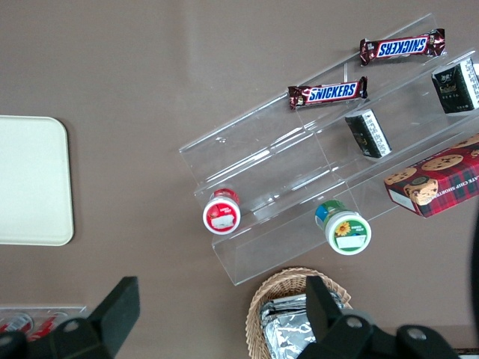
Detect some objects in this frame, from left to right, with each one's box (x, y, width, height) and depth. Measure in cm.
- clear acrylic tiered shelf: [180, 53, 299, 232]; 56.7 cm
- clear plastic bin: [180, 14, 266, 202]; 56.0 cm
- white jar with red label: [203, 188, 38, 47]; 40.7 cm
- clear plastic bin: [213, 111, 266, 173]; 49.9 cm
- wicker basket: [246, 268, 105, 91]; 60.0 cm
- silver foil packet: [259, 292, 85, 67]; 52.4 cm
- snickers chocolate bar: [288, 76, 79, 34]; 50.7 cm
- white tub with green lid label: [315, 200, 56, 55]; 35.4 cm
- snickers chocolate bar: [345, 109, 46, 50]; 43.0 cm

